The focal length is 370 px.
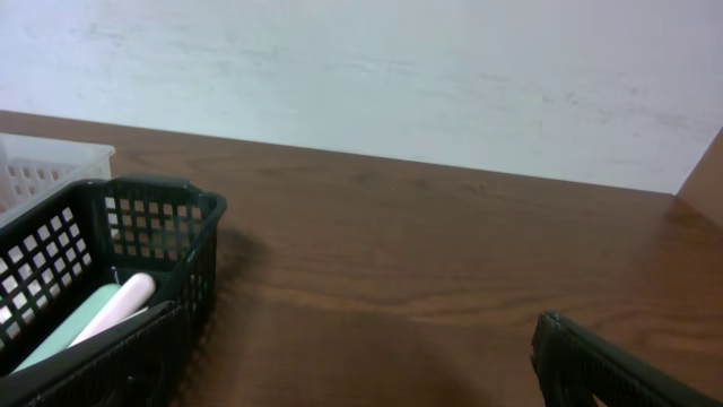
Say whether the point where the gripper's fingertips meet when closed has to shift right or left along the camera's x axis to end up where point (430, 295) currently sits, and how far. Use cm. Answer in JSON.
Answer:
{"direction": "right", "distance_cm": 7.1}

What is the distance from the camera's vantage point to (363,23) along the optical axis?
0.509 metres

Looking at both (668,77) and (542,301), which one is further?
(668,77)

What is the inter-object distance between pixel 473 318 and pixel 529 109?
376 millimetres

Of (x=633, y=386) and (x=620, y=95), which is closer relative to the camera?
(x=633, y=386)

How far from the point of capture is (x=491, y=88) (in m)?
0.552

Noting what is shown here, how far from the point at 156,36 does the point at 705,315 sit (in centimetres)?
76.3

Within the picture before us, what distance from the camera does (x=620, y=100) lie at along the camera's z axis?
0.556m

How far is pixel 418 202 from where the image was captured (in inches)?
19.97

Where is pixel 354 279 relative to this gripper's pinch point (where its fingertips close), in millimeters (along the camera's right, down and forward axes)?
(-4, 42, 266)

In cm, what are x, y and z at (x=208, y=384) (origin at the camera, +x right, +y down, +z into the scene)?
(-10.4, 12.7, 25.3)

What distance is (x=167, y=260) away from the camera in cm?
32.7

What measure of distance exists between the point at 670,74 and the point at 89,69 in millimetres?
879

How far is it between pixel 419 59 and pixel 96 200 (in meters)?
0.436

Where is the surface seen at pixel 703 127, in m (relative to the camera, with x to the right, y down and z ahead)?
(0.545, -0.118, 0.574)

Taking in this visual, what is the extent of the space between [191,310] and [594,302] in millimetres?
382

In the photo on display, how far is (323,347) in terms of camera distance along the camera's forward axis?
0.953ft

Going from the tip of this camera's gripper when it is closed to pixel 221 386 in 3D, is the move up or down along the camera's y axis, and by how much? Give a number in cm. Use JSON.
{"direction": "down", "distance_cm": 9.3}

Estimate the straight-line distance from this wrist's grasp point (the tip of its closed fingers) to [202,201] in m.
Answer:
0.245

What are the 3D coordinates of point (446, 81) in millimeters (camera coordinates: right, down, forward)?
(133, -180, 548)

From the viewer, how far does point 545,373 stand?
0.091m

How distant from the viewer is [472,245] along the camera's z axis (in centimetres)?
43.4

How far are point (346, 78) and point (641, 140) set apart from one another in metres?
0.486

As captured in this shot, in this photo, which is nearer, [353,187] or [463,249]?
[463,249]

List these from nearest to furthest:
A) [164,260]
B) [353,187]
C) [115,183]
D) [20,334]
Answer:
1. [20,334]
2. [115,183]
3. [164,260]
4. [353,187]

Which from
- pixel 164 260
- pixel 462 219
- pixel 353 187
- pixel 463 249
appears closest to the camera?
pixel 164 260

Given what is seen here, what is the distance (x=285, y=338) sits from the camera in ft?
0.963
